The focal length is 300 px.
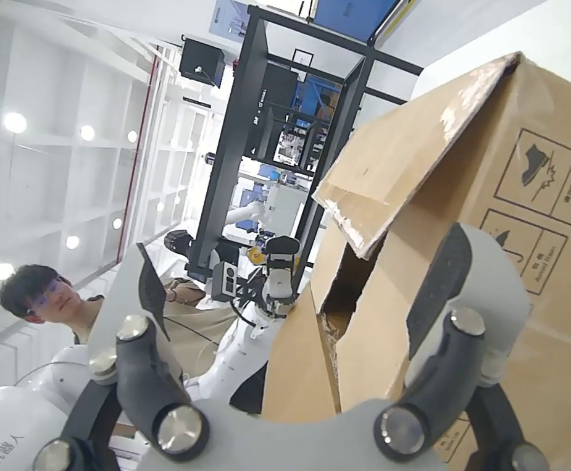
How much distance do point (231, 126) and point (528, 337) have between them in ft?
2.878

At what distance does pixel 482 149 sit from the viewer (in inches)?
5.49

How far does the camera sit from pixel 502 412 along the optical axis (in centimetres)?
7.5

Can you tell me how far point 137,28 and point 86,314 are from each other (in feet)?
13.179

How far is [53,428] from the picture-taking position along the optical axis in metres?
0.417

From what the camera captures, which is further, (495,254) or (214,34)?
(214,34)

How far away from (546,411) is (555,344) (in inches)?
1.74

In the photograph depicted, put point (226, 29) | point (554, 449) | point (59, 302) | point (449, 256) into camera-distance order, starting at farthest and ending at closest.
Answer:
point (226, 29)
point (59, 302)
point (554, 449)
point (449, 256)

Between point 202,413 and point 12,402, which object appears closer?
point 202,413

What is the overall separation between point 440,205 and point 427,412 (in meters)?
0.129

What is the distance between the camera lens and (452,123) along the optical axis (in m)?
0.148

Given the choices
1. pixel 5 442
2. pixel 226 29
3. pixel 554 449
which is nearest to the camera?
pixel 554 449

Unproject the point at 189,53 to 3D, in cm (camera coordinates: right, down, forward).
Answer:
(-124.9, -226.5, 367.1)

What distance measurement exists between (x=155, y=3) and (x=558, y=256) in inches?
187.76

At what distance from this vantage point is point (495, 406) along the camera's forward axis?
7.6 cm

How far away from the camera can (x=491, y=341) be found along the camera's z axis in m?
0.074

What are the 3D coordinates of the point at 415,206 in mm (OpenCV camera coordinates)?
(85, -16, 195)

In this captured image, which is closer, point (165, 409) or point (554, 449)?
point (165, 409)

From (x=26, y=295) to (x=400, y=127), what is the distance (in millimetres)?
1194

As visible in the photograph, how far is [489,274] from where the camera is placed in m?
0.075

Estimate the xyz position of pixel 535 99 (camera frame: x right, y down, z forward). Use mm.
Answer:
(119, -63, 127)

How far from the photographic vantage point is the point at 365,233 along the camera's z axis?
171 millimetres

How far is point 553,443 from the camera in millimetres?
172
